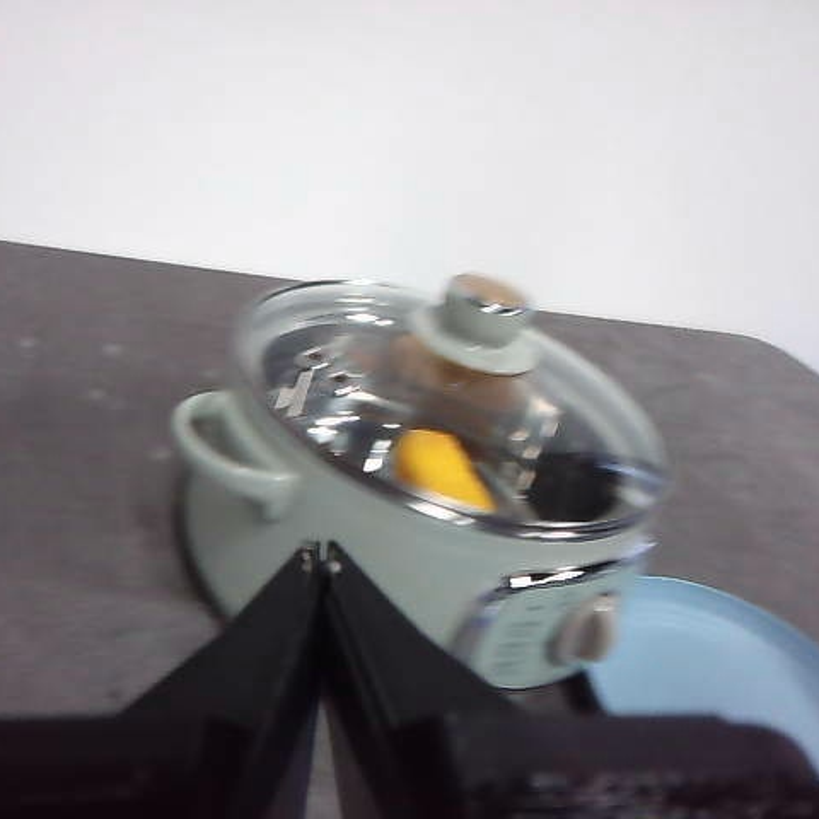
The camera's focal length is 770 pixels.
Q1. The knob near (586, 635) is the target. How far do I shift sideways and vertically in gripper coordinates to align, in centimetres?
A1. 12.1cm right, then 14.8cm down

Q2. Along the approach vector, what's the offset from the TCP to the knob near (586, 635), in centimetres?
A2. 18.0cm

